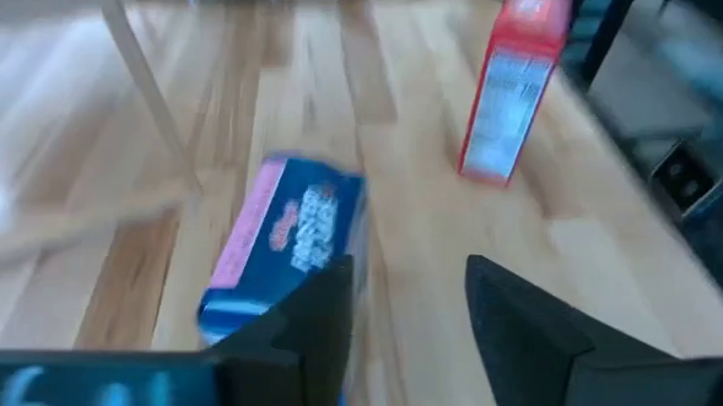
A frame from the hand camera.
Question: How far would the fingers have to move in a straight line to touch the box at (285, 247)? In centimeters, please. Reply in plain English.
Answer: Estimated at 4.1 cm.

